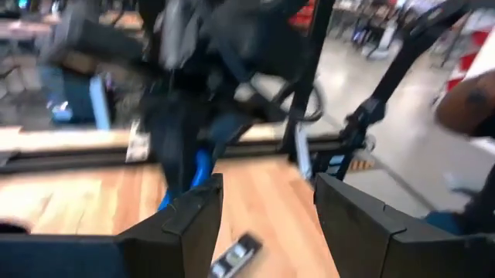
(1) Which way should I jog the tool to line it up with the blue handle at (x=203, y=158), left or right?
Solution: Left.
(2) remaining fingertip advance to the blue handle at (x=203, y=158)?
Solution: 6.7 centimeters.
